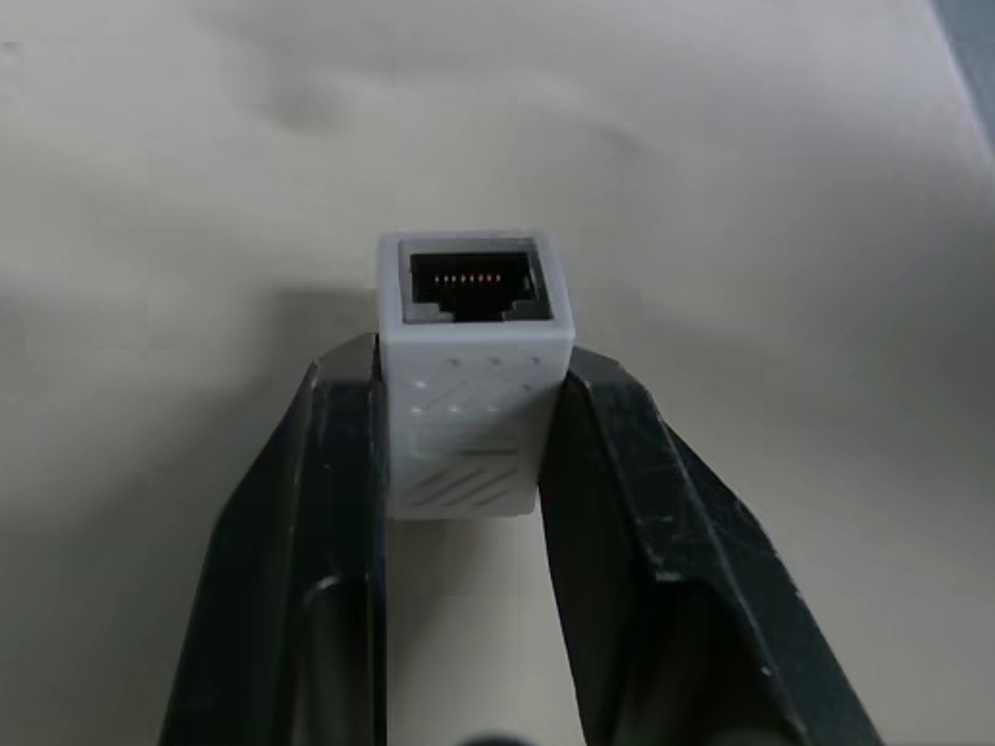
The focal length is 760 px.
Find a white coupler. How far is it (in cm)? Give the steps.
Position in the image: (476, 329)
Opposite edges: (384, 377), (567, 371)
Apparent size = sqrt((567 - 384)**2 + (377 - 371)**2) = 183 px
Physical size ~ 2.0 cm
Distance from the camera = focal length * physical size / apparent size = 760 * 2.0 / 183 = 8.3 cm
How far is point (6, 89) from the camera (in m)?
0.13
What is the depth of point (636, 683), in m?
0.07
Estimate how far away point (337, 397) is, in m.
0.08
